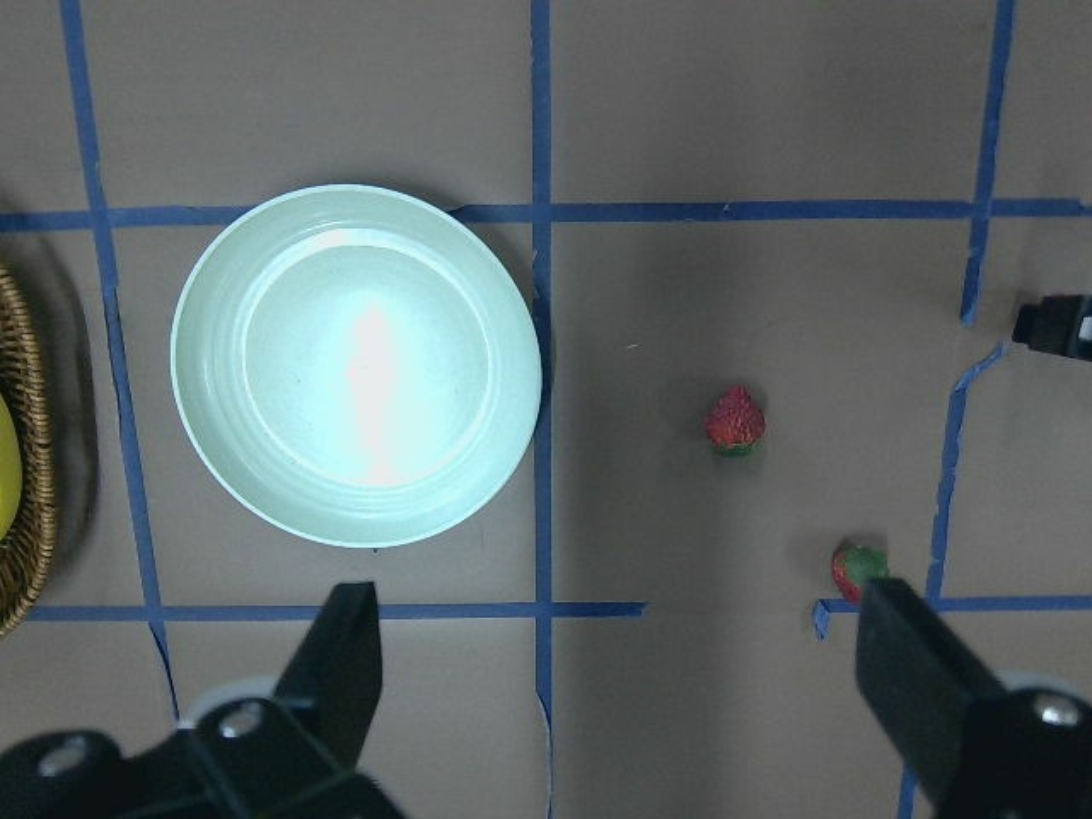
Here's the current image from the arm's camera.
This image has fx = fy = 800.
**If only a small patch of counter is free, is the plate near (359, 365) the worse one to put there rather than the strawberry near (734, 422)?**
Yes

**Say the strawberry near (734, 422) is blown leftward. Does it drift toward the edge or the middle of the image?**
The middle

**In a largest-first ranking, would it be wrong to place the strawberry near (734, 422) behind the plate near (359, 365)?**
No

